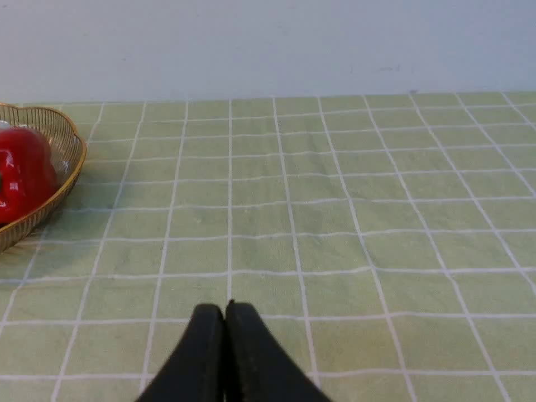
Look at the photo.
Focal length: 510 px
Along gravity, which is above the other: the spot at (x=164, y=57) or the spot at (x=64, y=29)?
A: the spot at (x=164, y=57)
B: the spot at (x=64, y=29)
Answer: B
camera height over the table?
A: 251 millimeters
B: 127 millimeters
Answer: A
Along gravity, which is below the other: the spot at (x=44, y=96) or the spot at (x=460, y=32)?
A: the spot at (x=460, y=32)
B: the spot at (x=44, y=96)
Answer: B
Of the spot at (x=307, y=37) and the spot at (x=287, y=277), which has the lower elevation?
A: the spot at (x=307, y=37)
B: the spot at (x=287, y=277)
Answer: B
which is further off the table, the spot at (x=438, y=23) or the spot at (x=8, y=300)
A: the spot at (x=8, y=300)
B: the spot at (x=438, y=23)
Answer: B
